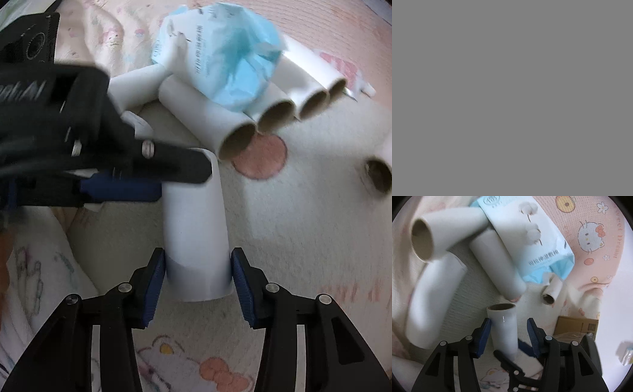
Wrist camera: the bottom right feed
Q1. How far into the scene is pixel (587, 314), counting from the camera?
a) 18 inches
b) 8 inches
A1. a) 18 inches

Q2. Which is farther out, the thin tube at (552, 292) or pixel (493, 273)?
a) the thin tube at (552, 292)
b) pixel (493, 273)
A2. a) the thin tube at (552, 292)

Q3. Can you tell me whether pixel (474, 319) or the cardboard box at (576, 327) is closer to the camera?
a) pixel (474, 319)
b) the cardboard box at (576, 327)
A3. a) pixel (474, 319)

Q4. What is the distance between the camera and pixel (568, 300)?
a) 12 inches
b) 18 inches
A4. b) 18 inches

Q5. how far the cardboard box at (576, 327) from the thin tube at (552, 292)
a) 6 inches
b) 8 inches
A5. b) 8 inches

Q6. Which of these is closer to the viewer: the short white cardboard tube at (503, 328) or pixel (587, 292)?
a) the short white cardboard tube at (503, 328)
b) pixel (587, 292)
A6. a) the short white cardboard tube at (503, 328)

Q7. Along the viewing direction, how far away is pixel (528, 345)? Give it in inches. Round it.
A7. 6 inches.

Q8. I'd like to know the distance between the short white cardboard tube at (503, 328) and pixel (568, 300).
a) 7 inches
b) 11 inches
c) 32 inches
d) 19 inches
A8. d) 19 inches

